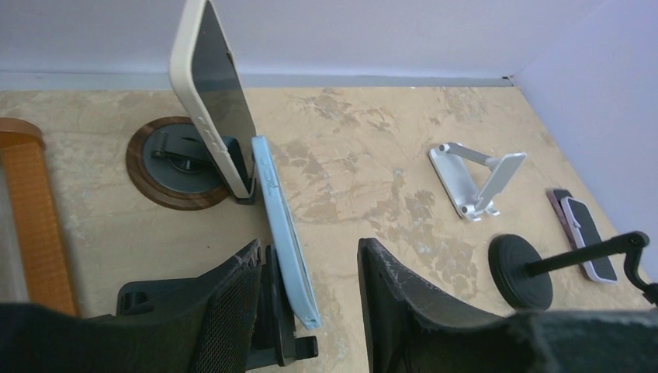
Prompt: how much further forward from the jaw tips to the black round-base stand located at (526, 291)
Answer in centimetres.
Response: ~11.2 cm.

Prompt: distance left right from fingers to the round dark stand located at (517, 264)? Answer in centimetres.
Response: Right by 25.5 cm.

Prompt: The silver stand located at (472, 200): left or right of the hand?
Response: Right.

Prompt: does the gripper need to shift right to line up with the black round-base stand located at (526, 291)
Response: Yes.

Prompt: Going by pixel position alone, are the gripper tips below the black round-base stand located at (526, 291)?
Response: No.

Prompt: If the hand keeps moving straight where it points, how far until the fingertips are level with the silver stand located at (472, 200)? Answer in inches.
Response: ~9.0 in.

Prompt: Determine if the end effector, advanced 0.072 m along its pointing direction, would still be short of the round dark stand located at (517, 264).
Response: Yes.

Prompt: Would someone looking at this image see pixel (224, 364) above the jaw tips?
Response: No.

